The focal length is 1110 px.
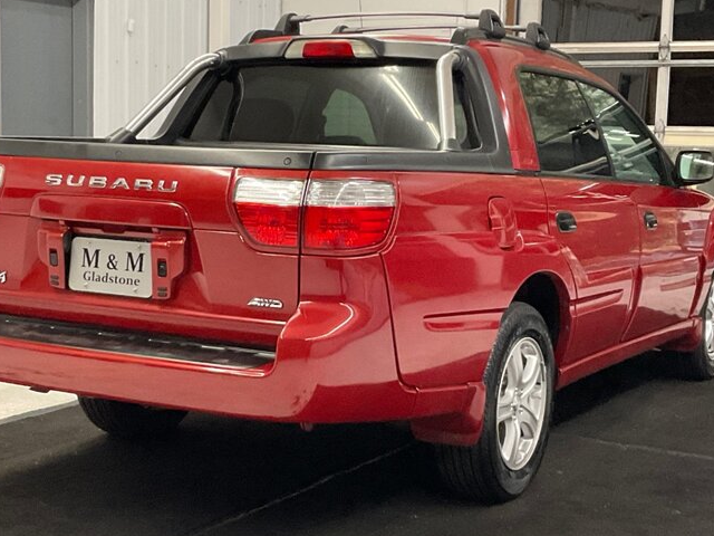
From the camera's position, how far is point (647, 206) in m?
4.93

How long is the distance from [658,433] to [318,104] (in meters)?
2.15

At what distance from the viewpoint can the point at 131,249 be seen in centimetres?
336

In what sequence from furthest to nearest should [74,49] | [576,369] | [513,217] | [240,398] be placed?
[74,49] > [576,369] > [513,217] > [240,398]

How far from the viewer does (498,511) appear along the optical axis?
3.77 metres

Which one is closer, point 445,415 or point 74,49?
point 445,415

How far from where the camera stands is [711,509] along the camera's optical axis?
3890 millimetres

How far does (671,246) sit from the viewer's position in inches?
204

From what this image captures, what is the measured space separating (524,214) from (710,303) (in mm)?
2675

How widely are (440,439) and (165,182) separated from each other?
1188 mm

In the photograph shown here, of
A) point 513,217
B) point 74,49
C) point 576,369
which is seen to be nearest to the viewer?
point 513,217

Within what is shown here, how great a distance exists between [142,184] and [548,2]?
795 cm

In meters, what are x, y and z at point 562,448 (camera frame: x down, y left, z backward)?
(0.75, -0.86, -4.65)

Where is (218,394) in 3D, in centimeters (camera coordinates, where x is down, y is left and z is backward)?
(36, 39, -311)

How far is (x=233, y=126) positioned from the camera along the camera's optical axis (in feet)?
14.7

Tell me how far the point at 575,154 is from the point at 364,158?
1529 mm

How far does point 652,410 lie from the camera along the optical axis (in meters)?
5.42

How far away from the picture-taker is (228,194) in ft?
10.5

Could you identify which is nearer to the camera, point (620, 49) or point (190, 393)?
point (190, 393)

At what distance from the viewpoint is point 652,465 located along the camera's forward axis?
4440 mm

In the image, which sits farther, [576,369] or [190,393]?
[576,369]

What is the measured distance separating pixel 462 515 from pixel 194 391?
3.66ft

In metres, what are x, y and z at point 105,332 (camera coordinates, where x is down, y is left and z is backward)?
(0.20, 0.78, -3.43)
